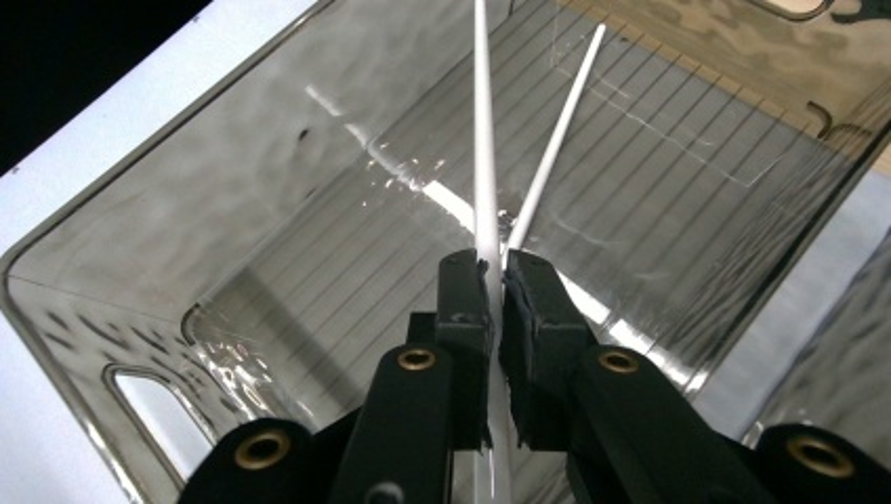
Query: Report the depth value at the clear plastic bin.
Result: 20 centimetres
